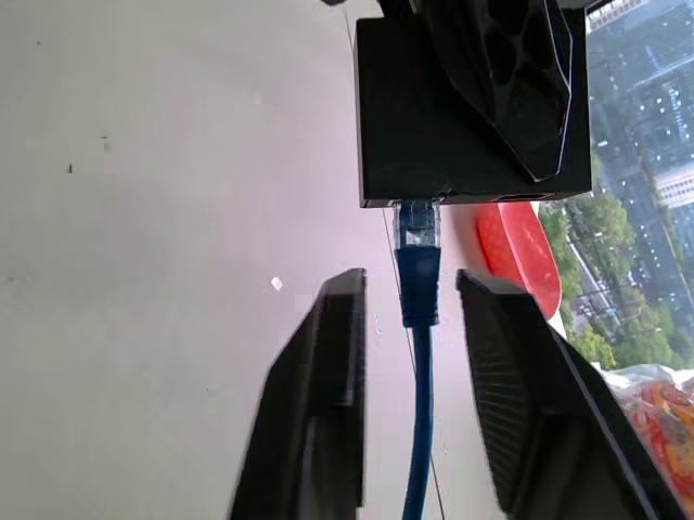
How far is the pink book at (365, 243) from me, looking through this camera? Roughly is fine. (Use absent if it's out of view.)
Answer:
absent
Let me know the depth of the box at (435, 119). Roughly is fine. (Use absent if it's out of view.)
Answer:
0.09 m
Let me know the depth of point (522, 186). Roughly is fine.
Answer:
0.10 m
